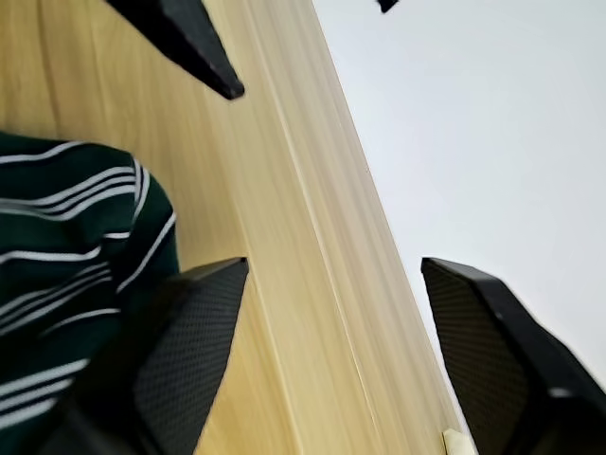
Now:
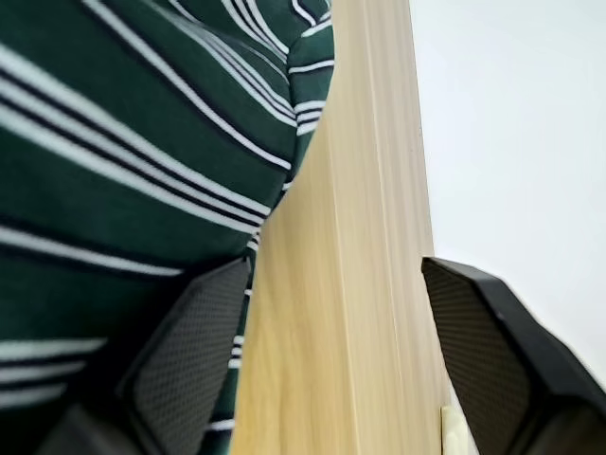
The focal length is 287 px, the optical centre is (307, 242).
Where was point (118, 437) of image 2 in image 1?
on the gripper
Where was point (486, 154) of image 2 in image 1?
[414, 176]
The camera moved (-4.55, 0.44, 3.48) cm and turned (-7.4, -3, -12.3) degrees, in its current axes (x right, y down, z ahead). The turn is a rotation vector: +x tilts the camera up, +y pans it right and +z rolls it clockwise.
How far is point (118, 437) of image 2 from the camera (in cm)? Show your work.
In image 1: it moves with the camera, so can't triangulate
Estimated depth ≈ 5.3 cm
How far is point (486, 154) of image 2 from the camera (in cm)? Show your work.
In image 1: (414, 176)
Lens distortion: small
Without the rotation = (414, 176) rotated by (7.4, 3, 12.3) degrees = (452, 162)
Shift in x = 452 - 486 = -34 px
Pixels from centre = 452 - 307 = 145 px
Depth = (focal length * move right - pixels from centre * move ahead) / shift = (287 * (-4.55) - 145 * 3.48) / (-34) = (-1305.85 - 504.6) / (-34) = -1810.45 / (-34) = 53.2 cm
